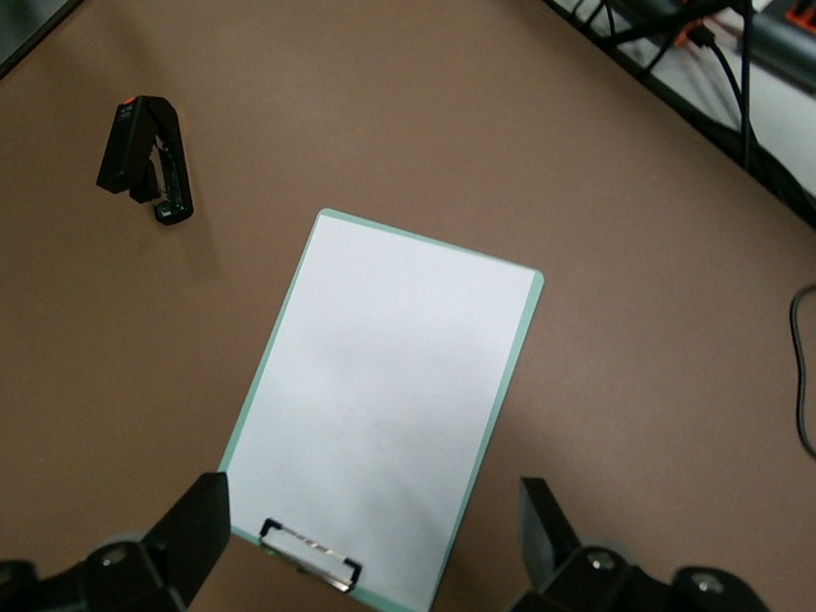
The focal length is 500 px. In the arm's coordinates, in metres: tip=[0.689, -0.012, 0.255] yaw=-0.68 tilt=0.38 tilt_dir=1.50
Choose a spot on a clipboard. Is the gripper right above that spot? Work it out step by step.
Clipboard: pixel (358, 445)
Spot straight below the gripper: (466, 437)
Gap right in the image ≈ -0.094 m
Gap up in the image ≈ -0.006 m
Image right, in the arm's axes = (cos(yaw), sin(yaw)) = (cos(-0.68), sin(-0.68)) = (0.778, -0.629)
Image up, in the arm's axes = (-sin(yaw), cos(yaw)) = (0.629, 0.778)
Move = gap right * image right + gap up * image up = -0.094 * (0.778, -0.629) + (-0.006) * (0.629, 0.778) = (-0.077, 0.054) m
Target = tip + move = (0.689, -0.012) + (-0.077, 0.054) = (0.612, 0.042) m
Length of the move = sqrt((-0.077)^2 + 0.054^2) = 0.094 m
Lined up (within 0.02 m)? 0.094 >= 0.02, so no
